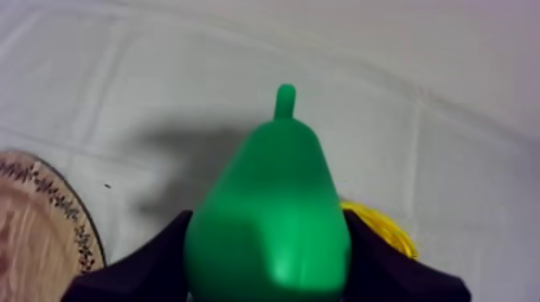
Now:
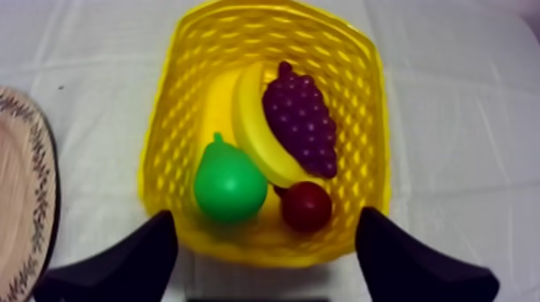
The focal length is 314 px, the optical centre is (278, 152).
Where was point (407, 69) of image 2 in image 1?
[430, 222]
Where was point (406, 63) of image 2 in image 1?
[431, 215]
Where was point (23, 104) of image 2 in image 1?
[64, 195]
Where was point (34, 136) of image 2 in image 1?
[79, 237]
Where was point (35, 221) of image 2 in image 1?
out of view
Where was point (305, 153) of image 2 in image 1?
out of view
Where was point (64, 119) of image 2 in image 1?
[112, 224]
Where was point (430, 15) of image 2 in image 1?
[468, 159]
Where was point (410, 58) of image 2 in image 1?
[436, 210]
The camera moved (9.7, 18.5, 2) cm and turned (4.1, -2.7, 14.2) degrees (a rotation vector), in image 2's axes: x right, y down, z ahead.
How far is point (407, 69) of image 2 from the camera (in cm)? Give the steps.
Match in image 1: (430, 222)
Lens distortion: too large to triangulate
Depth ≈ 38.6 cm
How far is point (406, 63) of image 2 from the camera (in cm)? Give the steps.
Match in image 1: (431, 215)
Lens distortion: too large to triangulate
Depth ≈ 38.8 cm
